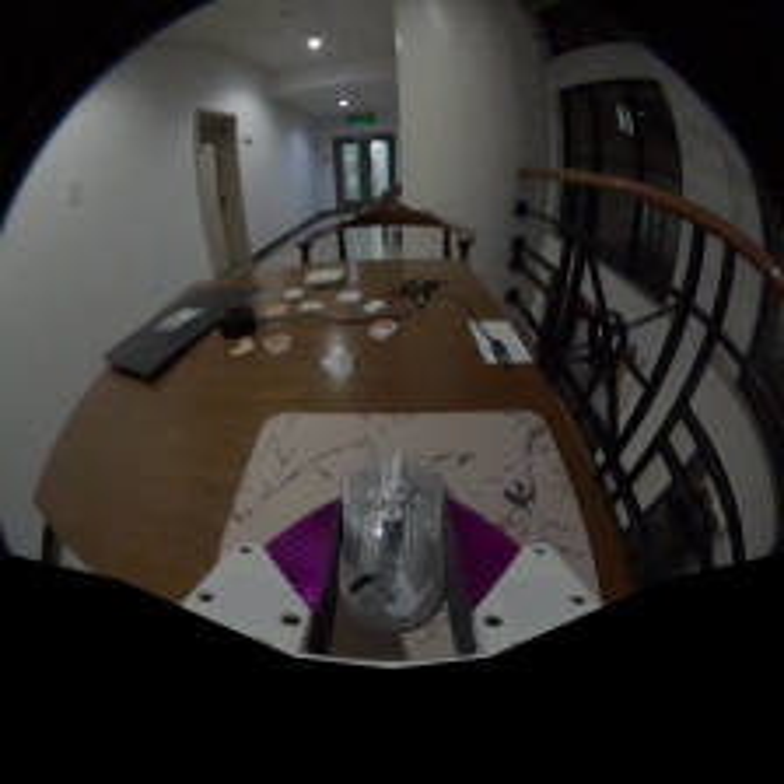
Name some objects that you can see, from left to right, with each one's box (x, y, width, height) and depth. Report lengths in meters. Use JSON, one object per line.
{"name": "black laptop", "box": [105, 287, 157, 91], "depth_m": 0.436}
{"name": "small white sticker", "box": [154, 308, 52, 24], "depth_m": 0.467}
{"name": "small black box", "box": [220, 304, 39, 36], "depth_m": 0.400}
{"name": "small white sticker", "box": [231, 336, 25, 21], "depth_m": 0.390}
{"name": "small white sticker", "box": [266, 336, 24, 18], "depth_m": 0.385}
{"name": "wooden chair", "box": [298, 200, 178, 66], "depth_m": 1.192}
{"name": "white box", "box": [304, 270, 42, 17], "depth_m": 0.537}
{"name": "small white sticker", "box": [322, 350, 32, 28], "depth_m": 0.349}
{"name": "small white sticker", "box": [371, 318, 25, 22], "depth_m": 0.409}
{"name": "black cable", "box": [438, 290, 73, 78], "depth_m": 0.352}
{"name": "white paper sheet", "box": [469, 322, 63, 42], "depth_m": 0.353}

